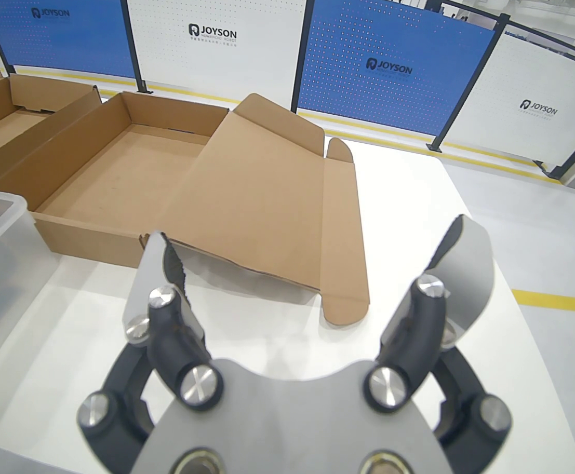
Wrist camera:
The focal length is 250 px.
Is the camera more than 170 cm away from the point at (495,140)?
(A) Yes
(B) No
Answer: A
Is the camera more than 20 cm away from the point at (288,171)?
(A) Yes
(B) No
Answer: A
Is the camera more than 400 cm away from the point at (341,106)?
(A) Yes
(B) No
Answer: B
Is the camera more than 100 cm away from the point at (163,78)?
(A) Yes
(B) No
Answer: A
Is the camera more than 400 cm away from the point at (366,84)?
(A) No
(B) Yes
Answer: A
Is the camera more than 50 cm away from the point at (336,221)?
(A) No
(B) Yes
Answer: A
